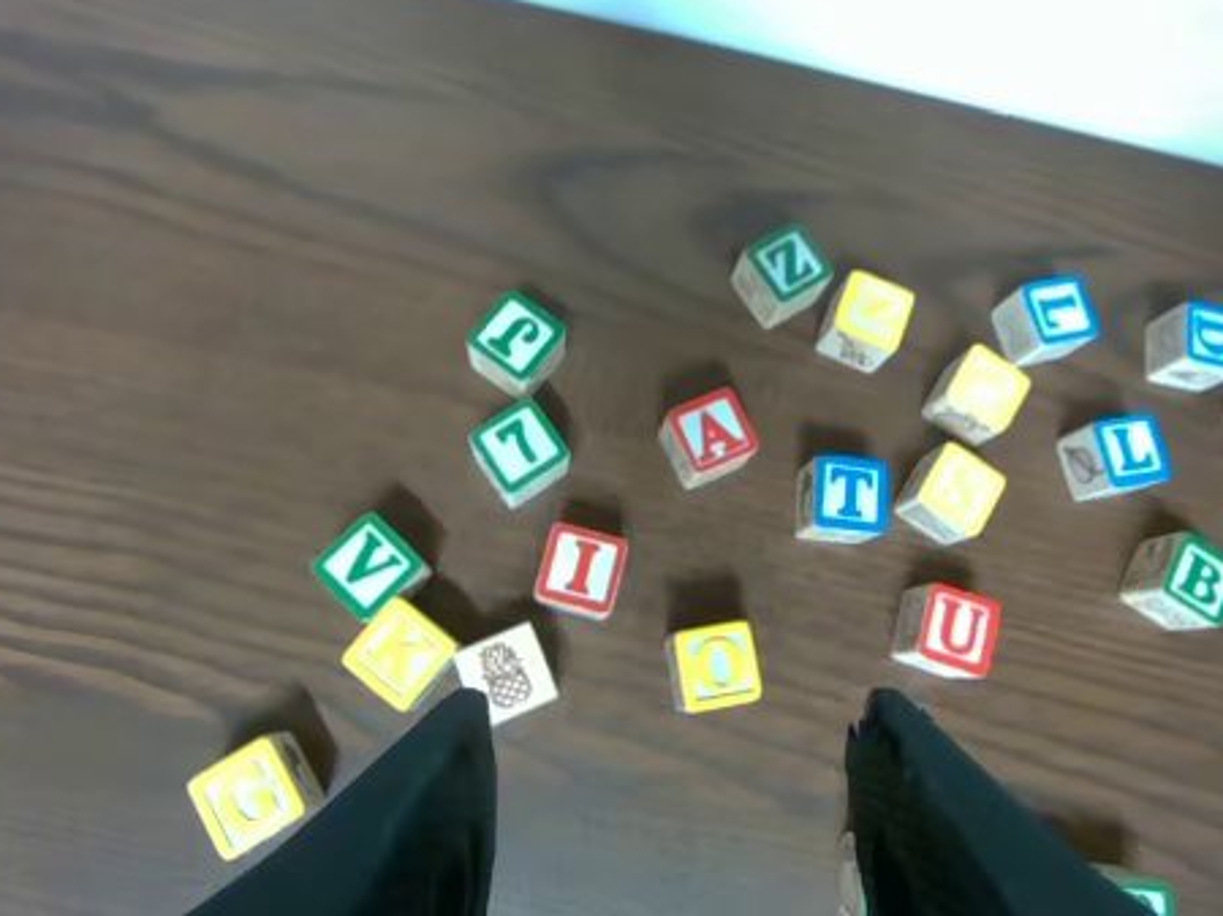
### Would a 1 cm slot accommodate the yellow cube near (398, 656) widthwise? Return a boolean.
False

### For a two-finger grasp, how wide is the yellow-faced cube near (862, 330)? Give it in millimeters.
33 mm

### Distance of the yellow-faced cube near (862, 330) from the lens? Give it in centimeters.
37.9 cm

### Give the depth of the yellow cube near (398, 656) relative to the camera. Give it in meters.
0.319 m

